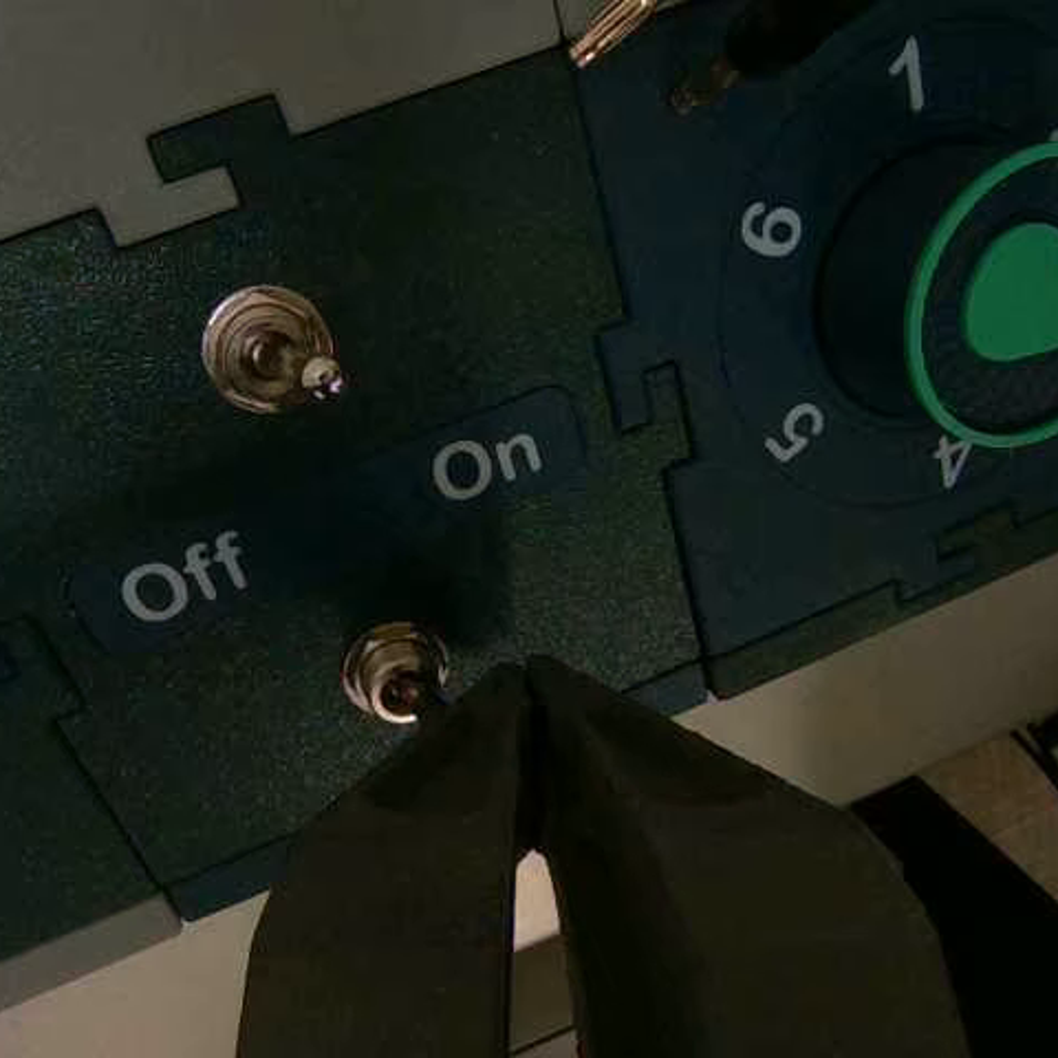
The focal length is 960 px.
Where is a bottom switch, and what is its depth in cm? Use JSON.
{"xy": [395, 673], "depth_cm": 14.6}
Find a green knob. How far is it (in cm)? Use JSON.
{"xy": [1052, 298], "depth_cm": 13.0}
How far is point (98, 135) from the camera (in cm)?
11.3
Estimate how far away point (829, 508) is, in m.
0.160
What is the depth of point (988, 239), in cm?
12.6
